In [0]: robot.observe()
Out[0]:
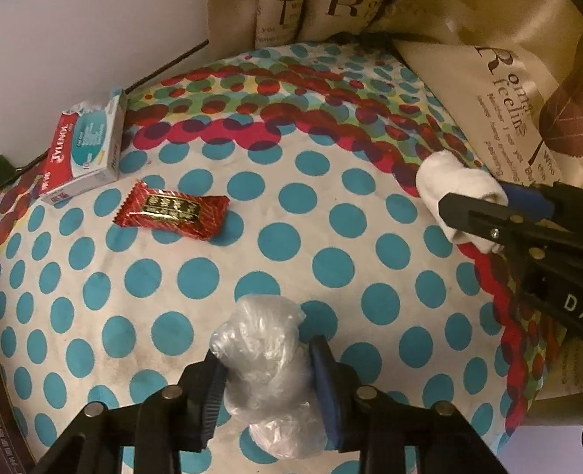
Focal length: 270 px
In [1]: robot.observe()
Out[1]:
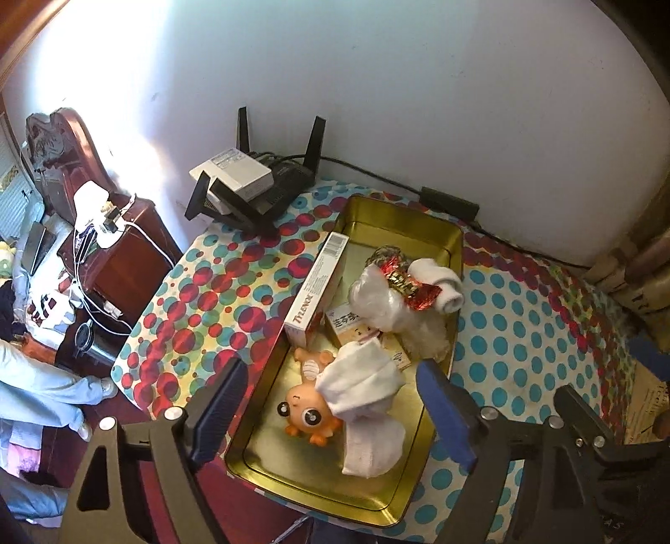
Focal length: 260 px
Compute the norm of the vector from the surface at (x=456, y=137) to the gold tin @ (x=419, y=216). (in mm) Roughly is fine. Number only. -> 136
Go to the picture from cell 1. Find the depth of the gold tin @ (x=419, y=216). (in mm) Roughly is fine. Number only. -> 302
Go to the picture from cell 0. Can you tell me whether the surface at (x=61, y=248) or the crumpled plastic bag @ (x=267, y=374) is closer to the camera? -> crumpled plastic bag @ (x=267, y=374)
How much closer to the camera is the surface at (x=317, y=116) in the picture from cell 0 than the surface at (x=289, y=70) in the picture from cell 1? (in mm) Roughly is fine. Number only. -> 68
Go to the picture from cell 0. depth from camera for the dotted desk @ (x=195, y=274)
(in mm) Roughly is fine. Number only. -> 140
